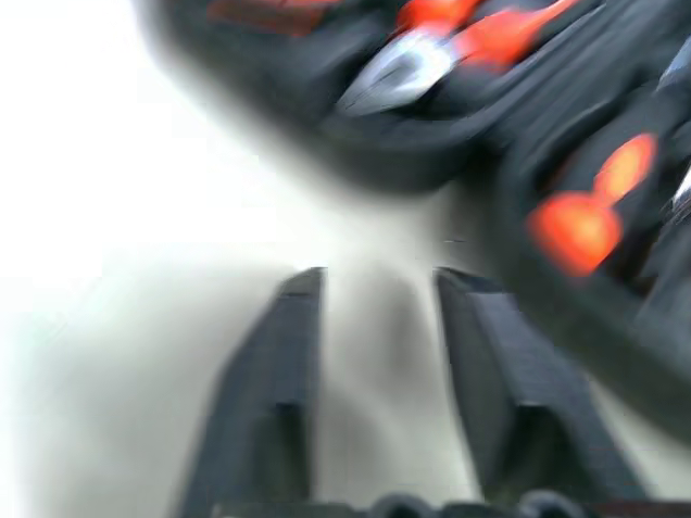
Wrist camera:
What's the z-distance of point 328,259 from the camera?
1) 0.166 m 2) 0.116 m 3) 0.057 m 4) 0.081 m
2)
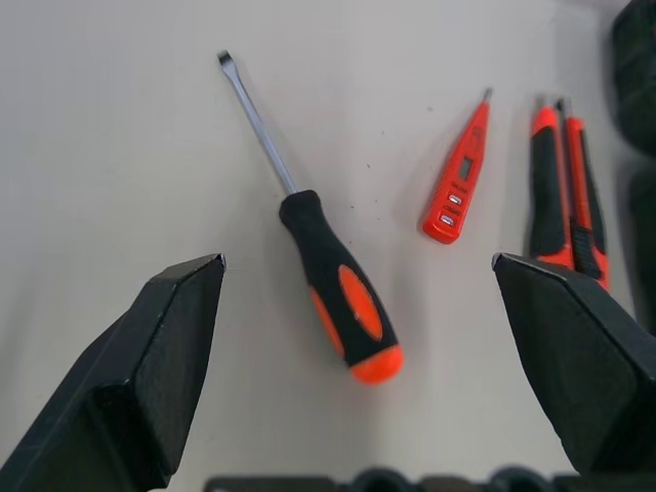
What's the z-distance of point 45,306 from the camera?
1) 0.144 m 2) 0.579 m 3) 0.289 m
1)
